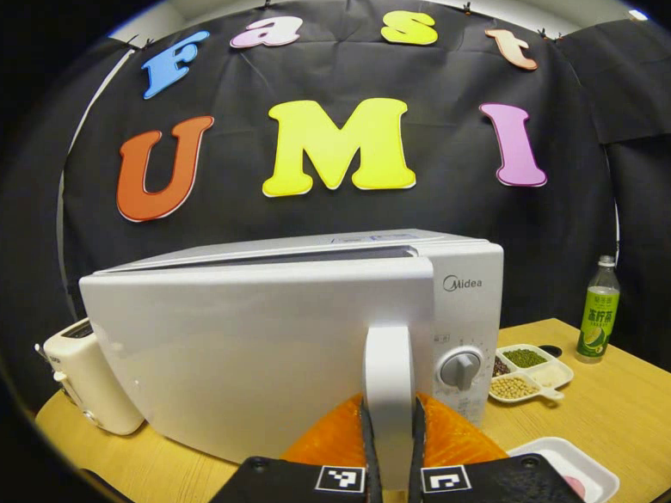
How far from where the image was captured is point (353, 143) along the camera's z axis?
604mm

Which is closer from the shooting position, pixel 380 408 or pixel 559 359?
pixel 380 408

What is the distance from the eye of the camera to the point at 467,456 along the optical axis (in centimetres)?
5.9

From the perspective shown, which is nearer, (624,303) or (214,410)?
(214,410)

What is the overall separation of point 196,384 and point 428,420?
0.146 m

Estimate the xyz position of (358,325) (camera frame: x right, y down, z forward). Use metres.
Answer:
(0.010, 0.039, 0.124)

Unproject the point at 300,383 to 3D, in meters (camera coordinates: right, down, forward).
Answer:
(-0.023, 0.079, 0.133)

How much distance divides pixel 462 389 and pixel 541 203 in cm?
64.1

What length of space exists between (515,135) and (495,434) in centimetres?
77.7

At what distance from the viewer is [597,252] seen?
525 mm

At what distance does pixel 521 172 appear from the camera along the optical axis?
0.574m

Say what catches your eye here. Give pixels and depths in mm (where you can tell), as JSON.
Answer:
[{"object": "food", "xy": [577, 487]}, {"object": "white microwave oven", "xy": [282, 341], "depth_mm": 132}, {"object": "green drink bottle", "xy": [600, 310], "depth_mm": 260}, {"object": "wooden table", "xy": [652, 419]}, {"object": "cream toaster", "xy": [89, 380]}, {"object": "control dial", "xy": [460, 369], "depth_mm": 181}]

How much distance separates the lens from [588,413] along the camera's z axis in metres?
0.172

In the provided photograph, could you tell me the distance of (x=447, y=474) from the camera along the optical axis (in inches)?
1.92

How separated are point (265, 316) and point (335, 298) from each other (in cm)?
3.8

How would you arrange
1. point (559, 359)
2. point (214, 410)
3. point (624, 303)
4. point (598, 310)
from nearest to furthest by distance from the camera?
point (214, 410), point (598, 310), point (559, 359), point (624, 303)

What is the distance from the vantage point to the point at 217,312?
0.448 feet

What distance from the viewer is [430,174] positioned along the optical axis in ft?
1.986
